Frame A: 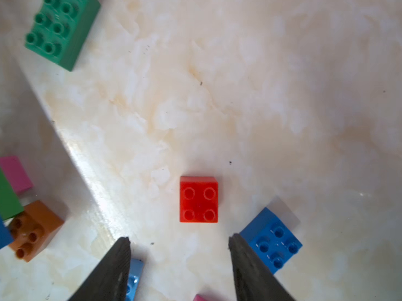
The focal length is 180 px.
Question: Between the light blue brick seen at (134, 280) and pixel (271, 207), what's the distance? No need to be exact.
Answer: 13 centimeters

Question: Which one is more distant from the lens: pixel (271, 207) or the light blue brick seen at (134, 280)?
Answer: pixel (271, 207)

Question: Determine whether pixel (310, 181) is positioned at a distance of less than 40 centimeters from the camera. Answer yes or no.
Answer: yes

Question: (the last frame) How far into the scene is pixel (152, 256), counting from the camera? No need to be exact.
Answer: 17 centimeters

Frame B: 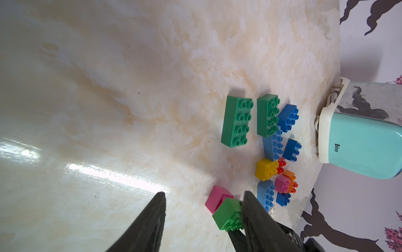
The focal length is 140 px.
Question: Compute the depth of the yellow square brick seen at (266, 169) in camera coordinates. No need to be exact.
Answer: 27 centimeters

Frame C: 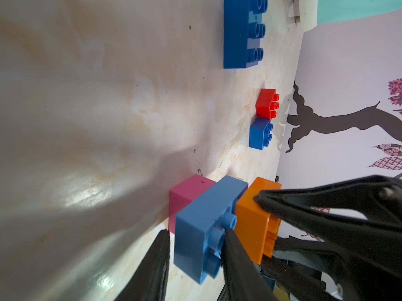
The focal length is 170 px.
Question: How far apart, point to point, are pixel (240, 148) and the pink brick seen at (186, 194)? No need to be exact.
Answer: 13 centimeters

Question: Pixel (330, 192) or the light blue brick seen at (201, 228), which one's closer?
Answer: the light blue brick seen at (201, 228)

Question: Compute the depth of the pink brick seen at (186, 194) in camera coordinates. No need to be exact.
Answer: 11 centimeters

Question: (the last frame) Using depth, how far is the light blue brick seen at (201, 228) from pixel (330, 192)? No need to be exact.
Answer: 9 centimeters

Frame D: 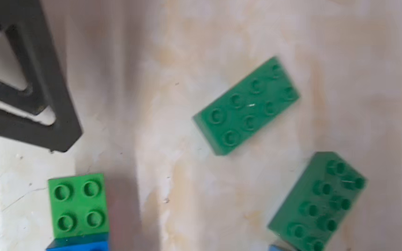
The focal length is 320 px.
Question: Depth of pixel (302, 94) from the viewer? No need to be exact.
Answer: 25 centimeters

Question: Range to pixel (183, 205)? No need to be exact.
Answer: 22 centimeters

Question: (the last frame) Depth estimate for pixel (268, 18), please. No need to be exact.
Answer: 25 centimeters

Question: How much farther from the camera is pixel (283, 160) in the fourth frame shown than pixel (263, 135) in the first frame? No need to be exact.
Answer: 6 centimeters

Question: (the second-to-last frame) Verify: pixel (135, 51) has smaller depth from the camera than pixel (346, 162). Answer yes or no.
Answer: yes

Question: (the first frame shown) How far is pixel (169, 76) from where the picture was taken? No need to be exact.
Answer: 17 centimeters

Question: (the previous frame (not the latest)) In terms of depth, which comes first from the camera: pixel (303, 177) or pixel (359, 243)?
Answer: pixel (359, 243)

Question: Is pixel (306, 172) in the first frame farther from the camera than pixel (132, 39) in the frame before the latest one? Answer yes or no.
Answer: yes

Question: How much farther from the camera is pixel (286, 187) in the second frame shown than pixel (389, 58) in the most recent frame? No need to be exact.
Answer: 8 centimeters

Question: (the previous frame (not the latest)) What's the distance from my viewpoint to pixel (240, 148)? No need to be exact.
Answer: 22 centimeters

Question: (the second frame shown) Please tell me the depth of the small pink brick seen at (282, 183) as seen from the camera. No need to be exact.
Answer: 35 centimeters

